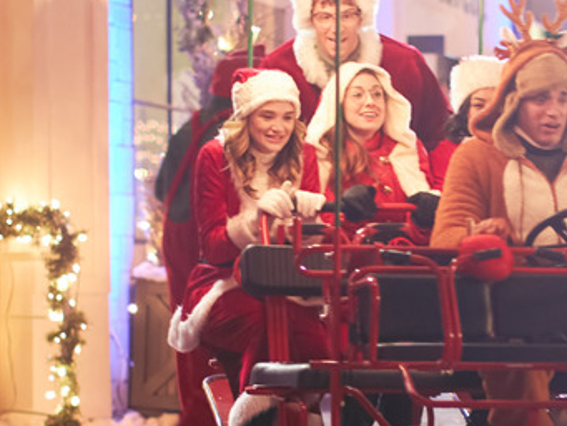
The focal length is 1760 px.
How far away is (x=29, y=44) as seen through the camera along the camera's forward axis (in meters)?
11.2

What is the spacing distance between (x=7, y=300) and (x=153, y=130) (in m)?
1.67

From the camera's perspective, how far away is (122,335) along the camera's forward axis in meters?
11.5

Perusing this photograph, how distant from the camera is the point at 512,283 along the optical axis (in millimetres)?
4574

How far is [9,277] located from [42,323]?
1.40 ft

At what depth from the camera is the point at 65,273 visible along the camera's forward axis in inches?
415

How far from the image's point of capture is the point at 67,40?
1115 cm

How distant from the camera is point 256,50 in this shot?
27.5 feet

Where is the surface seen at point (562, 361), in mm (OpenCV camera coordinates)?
(718, 383, 4481)

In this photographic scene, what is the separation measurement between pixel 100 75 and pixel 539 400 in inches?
279

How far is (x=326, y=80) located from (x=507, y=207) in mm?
2012

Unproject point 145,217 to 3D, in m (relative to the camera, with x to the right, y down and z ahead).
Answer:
(-0.93, 0.03, 12.03)

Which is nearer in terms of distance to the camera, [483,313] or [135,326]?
[483,313]

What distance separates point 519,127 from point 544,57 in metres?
0.21

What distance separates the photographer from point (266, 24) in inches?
505

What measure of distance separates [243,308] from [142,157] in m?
5.95

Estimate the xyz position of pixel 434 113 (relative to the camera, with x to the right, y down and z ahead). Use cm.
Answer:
(60, -39, 695)

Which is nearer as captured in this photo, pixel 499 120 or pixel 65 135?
pixel 499 120

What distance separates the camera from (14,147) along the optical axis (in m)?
11.3

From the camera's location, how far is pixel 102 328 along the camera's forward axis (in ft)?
36.3

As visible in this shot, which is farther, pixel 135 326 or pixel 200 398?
pixel 135 326

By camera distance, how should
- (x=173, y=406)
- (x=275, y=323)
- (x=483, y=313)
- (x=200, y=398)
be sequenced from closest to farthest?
(x=483, y=313) < (x=275, y=323) < (x=200, y=398) < (x=173, y=406)

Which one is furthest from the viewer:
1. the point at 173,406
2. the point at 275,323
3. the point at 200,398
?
the point at 173,406
